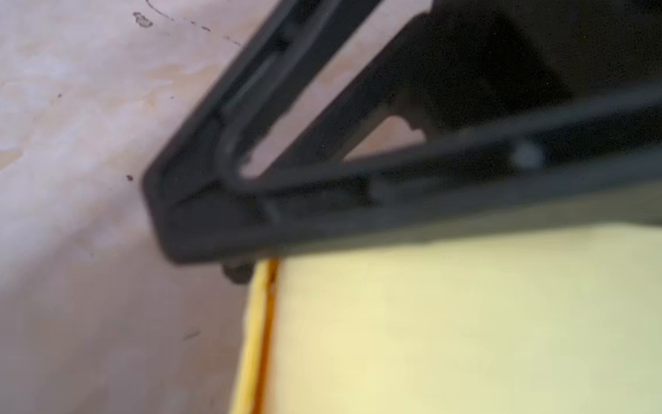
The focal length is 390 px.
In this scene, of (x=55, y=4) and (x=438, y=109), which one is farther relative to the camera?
(x=55, y=4)

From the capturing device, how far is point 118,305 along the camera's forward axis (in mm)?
143

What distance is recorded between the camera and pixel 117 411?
122 mm

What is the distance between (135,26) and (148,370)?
22.3 centimetres

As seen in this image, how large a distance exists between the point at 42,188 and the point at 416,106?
0.567ft

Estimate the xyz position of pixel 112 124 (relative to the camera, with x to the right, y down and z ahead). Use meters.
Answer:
(-0.121, -0.043, 0.198)

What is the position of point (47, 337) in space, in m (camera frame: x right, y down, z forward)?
(-0.108, 0.046, 0.131)

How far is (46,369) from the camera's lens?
0.408ft

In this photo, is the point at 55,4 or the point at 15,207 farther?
the point at 55,4

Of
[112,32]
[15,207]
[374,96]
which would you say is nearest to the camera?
[374,96]

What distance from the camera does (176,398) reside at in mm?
129

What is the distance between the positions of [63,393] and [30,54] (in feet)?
0.682

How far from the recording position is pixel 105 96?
0.689ft

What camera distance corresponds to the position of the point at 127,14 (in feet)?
0.855

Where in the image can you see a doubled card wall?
[257, 385]

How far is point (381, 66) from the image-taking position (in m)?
0.098

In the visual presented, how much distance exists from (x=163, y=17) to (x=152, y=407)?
24.4 cm

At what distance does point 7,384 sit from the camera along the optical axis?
11.9 cm
